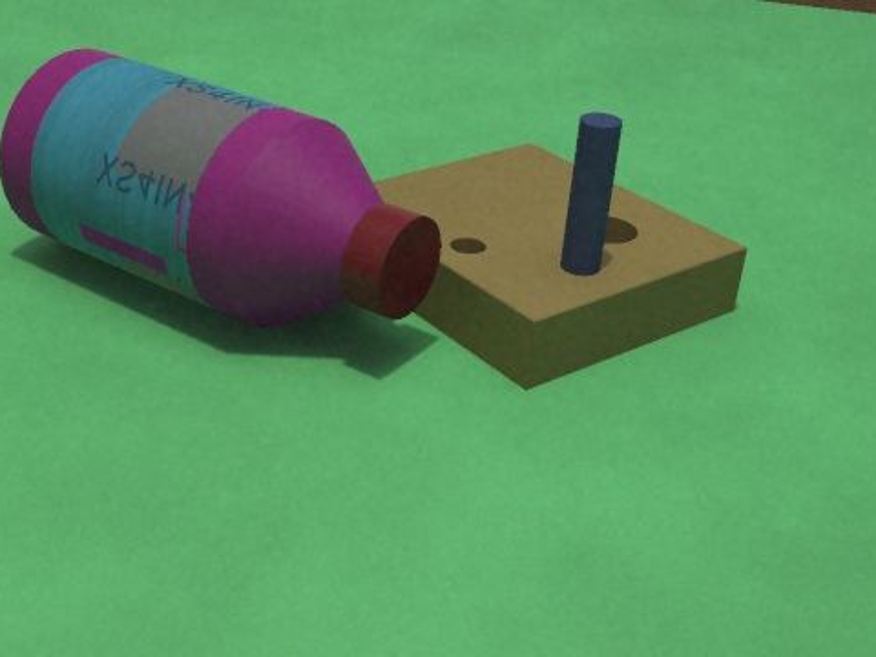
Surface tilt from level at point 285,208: 58 degrees
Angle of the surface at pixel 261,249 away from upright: 9 degrees
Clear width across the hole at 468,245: 11 mm
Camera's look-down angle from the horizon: 30 degrees
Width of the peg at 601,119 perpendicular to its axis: 12 mm
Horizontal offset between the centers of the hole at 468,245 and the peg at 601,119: 34 mm
